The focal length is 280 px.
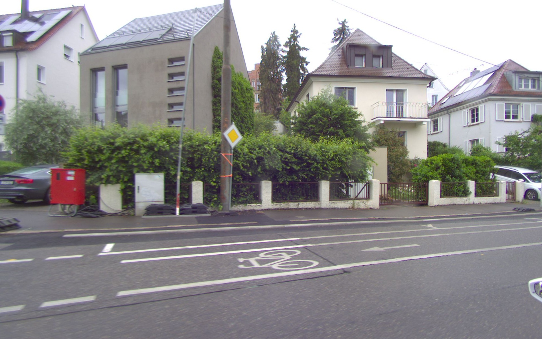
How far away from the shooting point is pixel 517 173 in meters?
18.4

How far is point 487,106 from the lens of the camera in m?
25.8

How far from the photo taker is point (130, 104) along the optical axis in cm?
1623

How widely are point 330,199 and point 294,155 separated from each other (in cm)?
227

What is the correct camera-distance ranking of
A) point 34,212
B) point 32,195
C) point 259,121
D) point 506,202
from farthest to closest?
point 259,121
point 506,202
point 32,195
point 34,212

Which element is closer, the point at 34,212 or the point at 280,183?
the point at 34,212

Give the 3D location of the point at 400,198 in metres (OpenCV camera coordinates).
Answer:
(7.12, 1.44, 15.55)

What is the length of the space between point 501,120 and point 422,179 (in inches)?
768

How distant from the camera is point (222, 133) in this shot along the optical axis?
8.97m

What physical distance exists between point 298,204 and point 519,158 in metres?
18.9

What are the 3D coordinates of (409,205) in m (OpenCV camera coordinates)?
(5.96, 1.43, 12.15)

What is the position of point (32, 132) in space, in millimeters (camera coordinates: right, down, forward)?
(-10574, -1637, 12199)

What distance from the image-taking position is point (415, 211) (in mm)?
10700

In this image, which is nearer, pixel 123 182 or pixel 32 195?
pixel 123 182

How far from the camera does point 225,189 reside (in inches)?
361

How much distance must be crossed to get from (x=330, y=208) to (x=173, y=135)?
6.32m

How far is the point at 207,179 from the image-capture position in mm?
9349

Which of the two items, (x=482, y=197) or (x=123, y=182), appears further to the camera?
(x=482, y=197)

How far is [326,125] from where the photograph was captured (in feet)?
49.4

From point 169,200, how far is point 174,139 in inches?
75.1

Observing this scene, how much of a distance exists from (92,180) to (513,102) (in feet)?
111

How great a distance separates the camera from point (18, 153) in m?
12.5

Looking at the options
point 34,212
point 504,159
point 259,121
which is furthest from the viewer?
point 259,121
